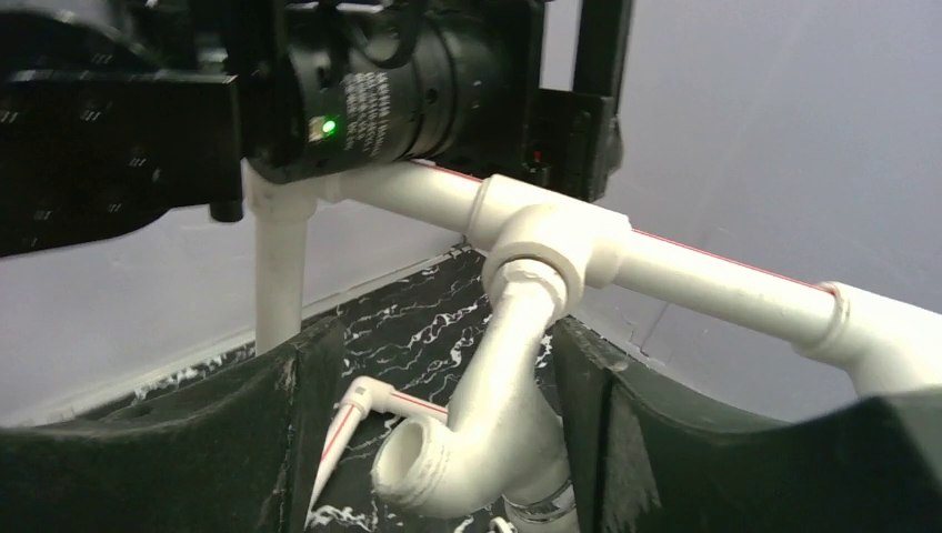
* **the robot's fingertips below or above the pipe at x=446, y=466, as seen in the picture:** above
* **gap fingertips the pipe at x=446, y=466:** 4.8 centimeters
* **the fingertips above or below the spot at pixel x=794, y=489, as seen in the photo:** above
